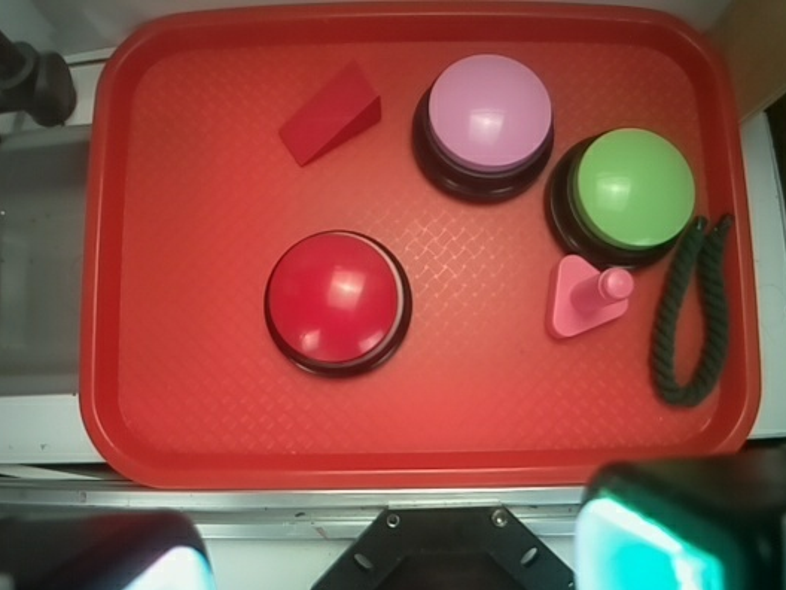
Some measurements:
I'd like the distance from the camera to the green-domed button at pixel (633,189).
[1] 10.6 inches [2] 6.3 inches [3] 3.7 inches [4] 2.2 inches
[1]
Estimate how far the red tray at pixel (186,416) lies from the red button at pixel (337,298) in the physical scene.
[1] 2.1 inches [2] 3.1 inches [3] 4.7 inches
[3]
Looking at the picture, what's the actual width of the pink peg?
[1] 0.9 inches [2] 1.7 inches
[2]
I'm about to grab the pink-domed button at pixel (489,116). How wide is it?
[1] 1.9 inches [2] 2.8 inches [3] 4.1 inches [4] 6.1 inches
[2]
